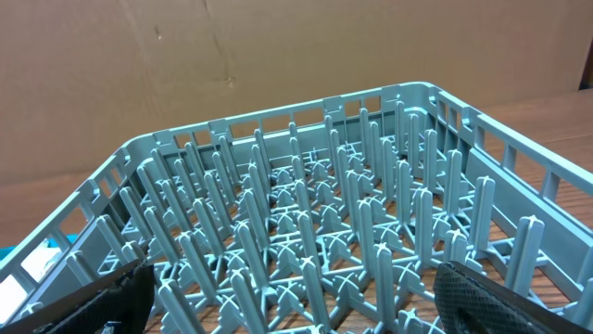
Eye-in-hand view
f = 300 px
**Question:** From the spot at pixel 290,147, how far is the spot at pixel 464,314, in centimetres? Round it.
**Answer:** 42

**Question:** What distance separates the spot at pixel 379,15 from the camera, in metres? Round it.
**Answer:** 0.51

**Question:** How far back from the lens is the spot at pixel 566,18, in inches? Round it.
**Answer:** 20

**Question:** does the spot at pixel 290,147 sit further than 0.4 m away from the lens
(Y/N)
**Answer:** Y

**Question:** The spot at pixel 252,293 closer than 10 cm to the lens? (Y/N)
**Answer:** N

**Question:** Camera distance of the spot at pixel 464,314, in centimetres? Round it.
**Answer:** 8

